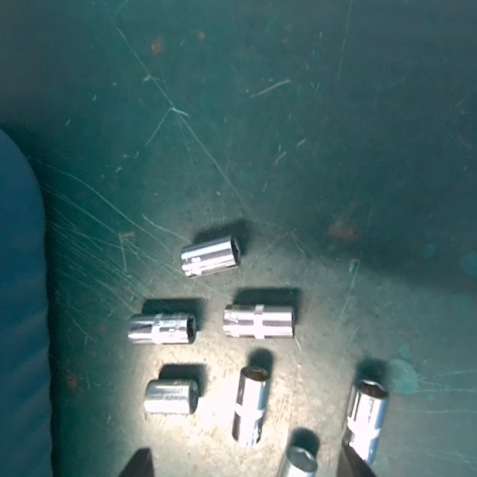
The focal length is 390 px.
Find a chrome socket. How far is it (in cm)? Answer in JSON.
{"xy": [161, 328], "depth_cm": 15.5}
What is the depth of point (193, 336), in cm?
15.9
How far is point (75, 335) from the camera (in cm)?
17.6
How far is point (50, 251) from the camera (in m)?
0.173
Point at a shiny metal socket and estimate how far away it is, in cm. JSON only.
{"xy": [208, 257], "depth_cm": 14.6}
